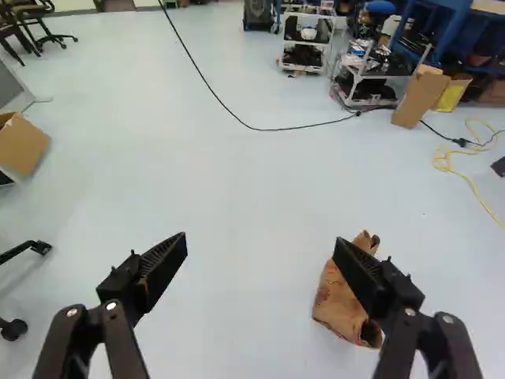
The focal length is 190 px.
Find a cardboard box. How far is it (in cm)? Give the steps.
Location: (428, 83)
Endpoints: (406, 89), (432, 106)
Apparent size = sqrt((432 - 406)^2 + (106 - 89)^2) = 31 px
Actual size ≈ 26.7 cm
Distance = focal length * actual size / apparent size = 190 * 26.7 / 31 = 163.6 cm
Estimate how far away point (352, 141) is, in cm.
161.1
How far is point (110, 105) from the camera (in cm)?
186.4
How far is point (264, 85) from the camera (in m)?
2.21
